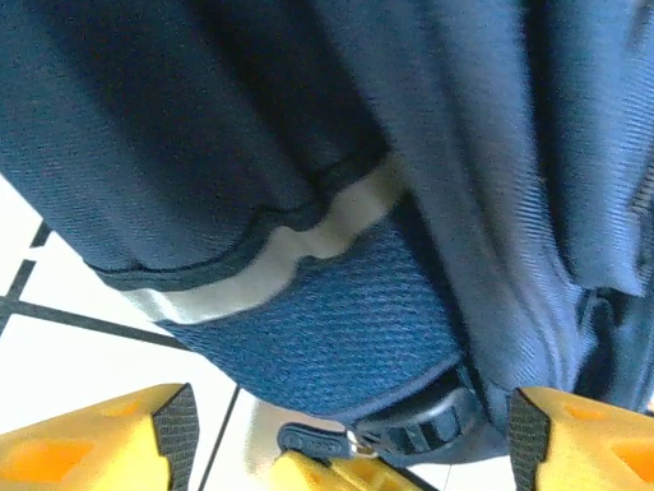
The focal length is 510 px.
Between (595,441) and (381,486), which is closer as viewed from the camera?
(595,441)

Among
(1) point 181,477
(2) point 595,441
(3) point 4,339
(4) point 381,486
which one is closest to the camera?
(2) point 595,441

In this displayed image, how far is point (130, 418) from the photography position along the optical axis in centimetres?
7.7

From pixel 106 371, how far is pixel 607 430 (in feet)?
0.48

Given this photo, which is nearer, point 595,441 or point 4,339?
point 595,441

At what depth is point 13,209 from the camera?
135 mm

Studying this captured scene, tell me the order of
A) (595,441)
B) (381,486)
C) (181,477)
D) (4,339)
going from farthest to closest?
(381,486), (4,339), (181,477), (595,441)

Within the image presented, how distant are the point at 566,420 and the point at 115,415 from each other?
0.225 feet

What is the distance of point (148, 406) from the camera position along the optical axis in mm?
82

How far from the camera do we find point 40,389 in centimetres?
15.0

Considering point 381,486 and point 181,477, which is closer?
point 181,477

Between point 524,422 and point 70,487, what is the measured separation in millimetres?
69

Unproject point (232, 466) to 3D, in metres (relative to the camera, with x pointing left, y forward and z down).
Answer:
(0.040, 0.221, 0.095)

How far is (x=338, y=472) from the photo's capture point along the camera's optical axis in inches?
7.79

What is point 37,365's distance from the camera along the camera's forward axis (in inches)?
5.82

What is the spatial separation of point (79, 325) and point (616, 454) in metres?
0.14

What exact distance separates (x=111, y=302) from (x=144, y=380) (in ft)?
0.11

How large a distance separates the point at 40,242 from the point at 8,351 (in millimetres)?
31

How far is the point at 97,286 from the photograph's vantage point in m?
0.16

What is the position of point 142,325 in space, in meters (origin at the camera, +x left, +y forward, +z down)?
(0.062, 0.172, 0.027)

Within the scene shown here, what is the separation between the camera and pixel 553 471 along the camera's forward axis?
0.08m

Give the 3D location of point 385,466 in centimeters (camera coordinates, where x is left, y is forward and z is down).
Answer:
(-2.4, 21.0, 9.1)

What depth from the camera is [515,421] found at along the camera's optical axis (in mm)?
91
